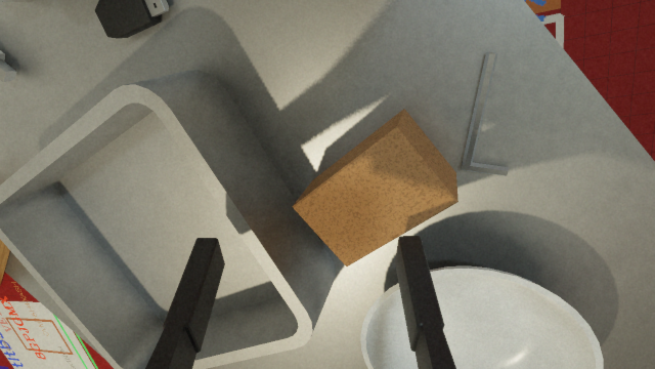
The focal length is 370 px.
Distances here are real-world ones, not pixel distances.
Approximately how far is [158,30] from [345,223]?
0.140 meters

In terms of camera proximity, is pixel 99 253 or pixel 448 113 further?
pixel 99 253

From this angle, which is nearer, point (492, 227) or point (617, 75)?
point (617, 75)

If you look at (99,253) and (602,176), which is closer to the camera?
(602,176)

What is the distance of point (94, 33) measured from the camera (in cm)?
20.4

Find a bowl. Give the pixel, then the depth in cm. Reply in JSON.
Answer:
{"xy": [485, 325], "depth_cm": 20.6}

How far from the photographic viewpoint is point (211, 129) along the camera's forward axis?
0.173m

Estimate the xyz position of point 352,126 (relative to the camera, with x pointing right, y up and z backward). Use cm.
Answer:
(1.3, 2.9, -18.5)

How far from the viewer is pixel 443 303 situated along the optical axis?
20.8cm

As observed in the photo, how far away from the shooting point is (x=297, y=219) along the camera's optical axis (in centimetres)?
20.7

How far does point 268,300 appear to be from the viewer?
0.806 feet

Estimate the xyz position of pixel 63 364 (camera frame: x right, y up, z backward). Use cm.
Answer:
(-26.7, -18.2, -37.2)

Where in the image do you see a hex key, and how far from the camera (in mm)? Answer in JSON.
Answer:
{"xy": [478, 122], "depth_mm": 163}

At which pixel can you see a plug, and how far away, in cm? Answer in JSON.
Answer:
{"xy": [129, 15], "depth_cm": 18.4}

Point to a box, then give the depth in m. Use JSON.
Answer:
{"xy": [379, 191], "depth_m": 0.158}

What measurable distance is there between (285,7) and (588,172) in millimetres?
156

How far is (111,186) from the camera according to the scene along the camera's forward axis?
24.5 cm

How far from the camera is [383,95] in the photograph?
0.174m

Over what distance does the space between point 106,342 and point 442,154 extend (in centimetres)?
25.3

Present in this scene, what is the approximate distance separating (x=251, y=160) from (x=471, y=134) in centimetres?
10.8

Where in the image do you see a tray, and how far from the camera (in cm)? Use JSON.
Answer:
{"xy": [147, 215], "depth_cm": 24.7}

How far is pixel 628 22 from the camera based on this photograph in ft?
0.453
